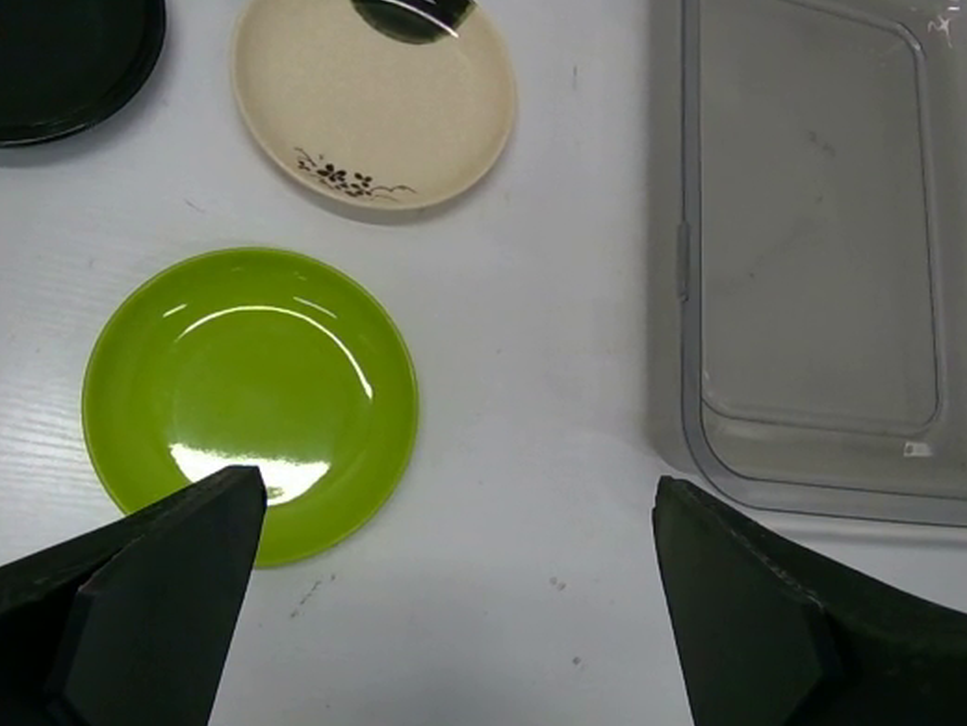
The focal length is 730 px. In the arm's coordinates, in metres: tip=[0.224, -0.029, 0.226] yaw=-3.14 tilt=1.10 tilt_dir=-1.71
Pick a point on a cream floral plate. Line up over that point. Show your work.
Cream floral plate: at (373, 75)
Going straight down, the gripper lands at: (349, 524)
Offset right in the image ≈ 0.002 m
Offset up in the image ≈ 0.242 m
Image right, in the arm's axes = (cos(yaw), sin(yaw)) = (cos(-3.14), sin(-3.14)) = (-1.000, -0.002)
Image up, in the arm's axes = (-sin(yaw), cos(yaw)) = (0.002, -1.000)
Move = offset right × image right + offset up × image up = 0.002 × (-1.000, -0.002) + 0.242 × (0.002, -1.000) = (-0.002, -0.242) m
Goal = tip + move = (0.224, -0.029) + (-0.002, -0.242) = (0.222, -0.271) m
Distance to move = √((-0.002)² + (-0.242)²) = 0.242 m
Lined up before moving (within 0.02 m)? 0.242 ≥ 0.02, so no
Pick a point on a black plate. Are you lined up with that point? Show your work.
Black plate: at (13, 47)
Going straight down, the gripper lands at: (349, 524)
Offset right in the image ≈ -0.170 m
Offset up in the image ≈ 0.223 m
Image right, in the arm's axes = (cos(yaw), sin(yaw)) = (cos(-3.14), sin(-3.14)) = (-1.000, -0.002)
Image up, in the arm's axes = (-sin(yaw), cos(yaw)) = (0.002, -1.000)
Move = offset right × image right + offset up × image up = -0.170 × (-1.000, -0.002) + 0.223 × (0.002, -1.000) = (0.170, -0.223) m
Goal = tip + move = (0.224, -0.029) + (0.170, -0.223) = (0.394, -0.252) m
Distance to move = √(0.170² + (-0.223)²) = 0.280 m
Lined up (within 0.02 m)? 0.280 ≥ 0.02, so no
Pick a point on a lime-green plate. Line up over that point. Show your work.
Lime-green plate: at (249, 357)
Going straight down, the gripper lands at: (349, 524)
Offset right in the image ≈ -0.051 m
Offset up in the image ≈ 0.080 m
Image right, in the arm's axes = (cos(yaw), sin(yaw)) = (cos(-3.14), sin(-3.14)) = (-1.000, -0.002)
Image up, in the arm's axes = (-sin(yaw), cos(yaw)) = (0.002, -1.000)
Move = offset right × image right + offset up × image up = -0.051 × (-1.000, -0.002) + 0.080 × (0.002, -1.000) = (0.051, -0.080) m
Goal = tip + move = (0.224, -0.029) + (0.051, -0.080) = (0.275, -0.109) m
Distance to move = √(0.051² + (-0.080)²) = 0.095 m
Lined up before moving (within 0.02 m)? 0.095 ≥ 0.02, so no
